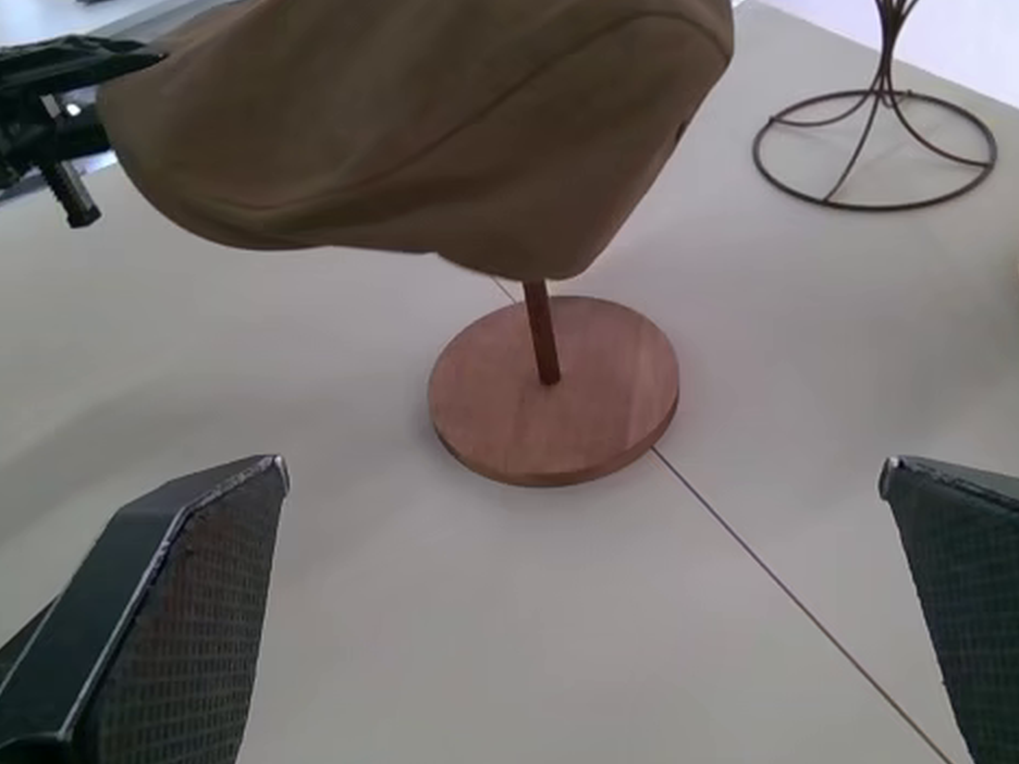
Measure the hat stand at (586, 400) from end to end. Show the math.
Real span ≈ 13.9 cm
Edges: (439, 360), (668, 423)
Span in the image = √((668 − 439)² + (423 − 360)²) = 238 px
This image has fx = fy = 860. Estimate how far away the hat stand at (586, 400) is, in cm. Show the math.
Distance from the camera = focal length × real span ÷ span in the image = 860 × 13.9 ÷ 238 = 50.2 cm
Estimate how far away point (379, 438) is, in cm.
48.9
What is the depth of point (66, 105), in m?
0.359
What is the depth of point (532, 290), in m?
0.435
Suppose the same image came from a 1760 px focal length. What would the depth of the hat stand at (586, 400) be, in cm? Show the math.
Distance from the camera = focal length × real span ÷ span in the image = 1760 × 13.9 ÷ 238 = 102.8 cm
